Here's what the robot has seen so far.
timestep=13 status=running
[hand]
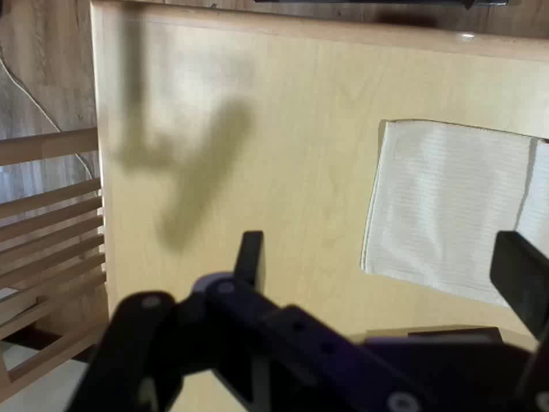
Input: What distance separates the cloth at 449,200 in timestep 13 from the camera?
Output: ~0.511 meters
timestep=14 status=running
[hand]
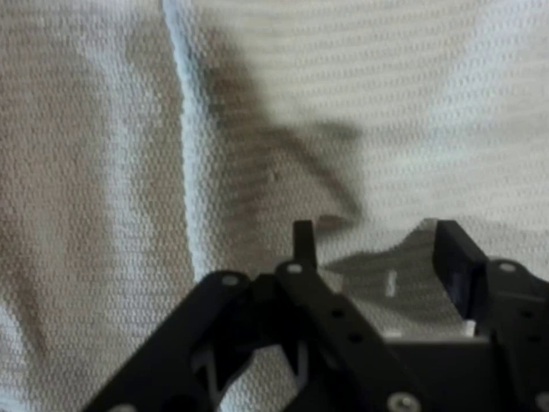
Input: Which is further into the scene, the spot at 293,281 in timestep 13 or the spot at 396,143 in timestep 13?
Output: The spot at 293,281 in timestep 13
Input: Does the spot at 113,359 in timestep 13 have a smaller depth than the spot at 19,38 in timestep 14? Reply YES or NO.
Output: YES
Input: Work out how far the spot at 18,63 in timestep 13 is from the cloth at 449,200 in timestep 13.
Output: ~1.837 meters
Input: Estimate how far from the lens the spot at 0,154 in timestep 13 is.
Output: ~0.686 meters
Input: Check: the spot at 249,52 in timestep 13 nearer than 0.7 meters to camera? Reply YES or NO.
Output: YES
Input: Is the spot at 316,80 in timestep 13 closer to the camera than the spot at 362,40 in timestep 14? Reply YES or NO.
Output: NO
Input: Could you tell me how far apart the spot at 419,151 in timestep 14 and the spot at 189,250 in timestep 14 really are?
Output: ~0.104 meters
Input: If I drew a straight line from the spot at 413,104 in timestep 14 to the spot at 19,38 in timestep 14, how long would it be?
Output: ~0.166 meters
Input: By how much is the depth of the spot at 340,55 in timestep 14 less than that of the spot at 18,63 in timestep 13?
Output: 1.589 meters
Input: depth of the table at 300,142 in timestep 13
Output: ~0.561 meters
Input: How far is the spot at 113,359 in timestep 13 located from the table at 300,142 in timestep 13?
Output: ~0.490 meters
